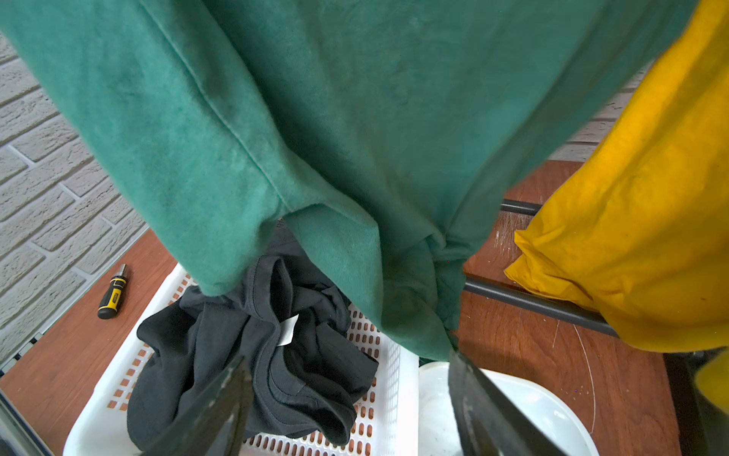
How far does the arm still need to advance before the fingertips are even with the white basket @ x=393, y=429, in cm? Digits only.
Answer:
6.7
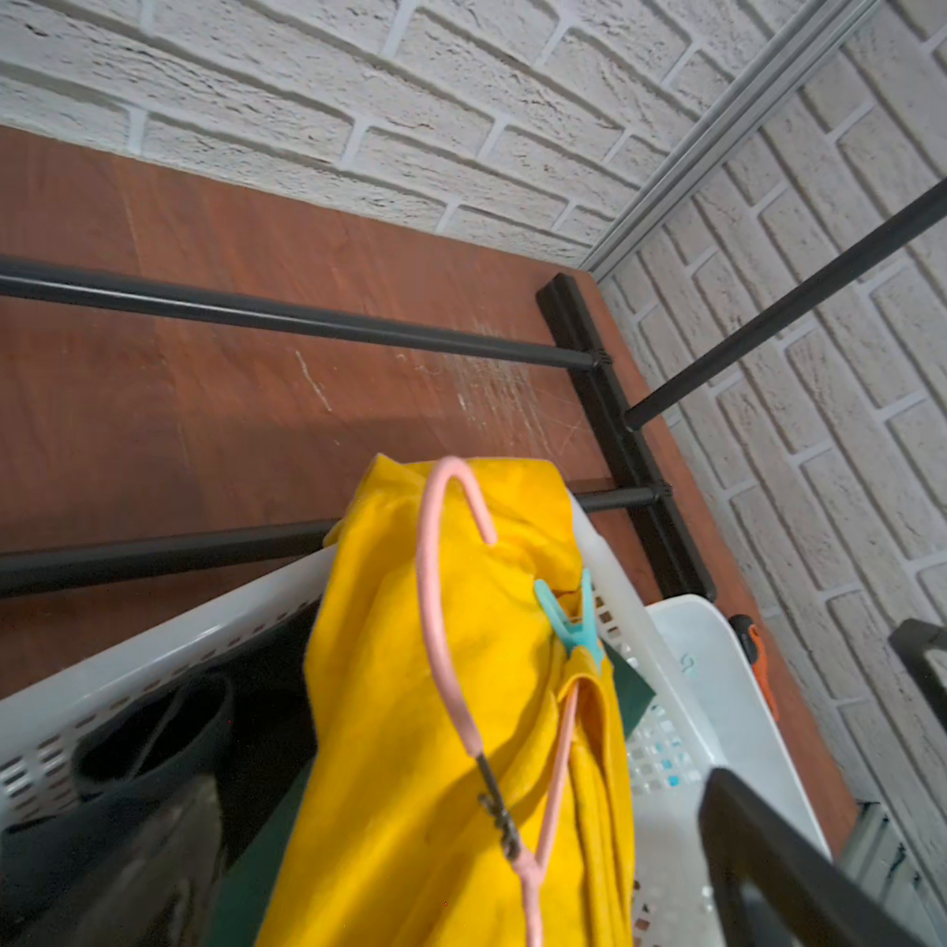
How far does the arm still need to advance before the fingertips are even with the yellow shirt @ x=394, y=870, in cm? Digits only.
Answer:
2.5
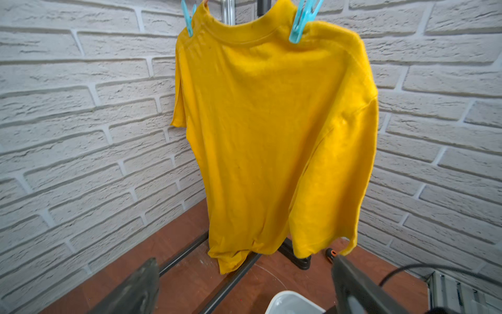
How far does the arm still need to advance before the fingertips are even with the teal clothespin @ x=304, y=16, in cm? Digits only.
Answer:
16.6
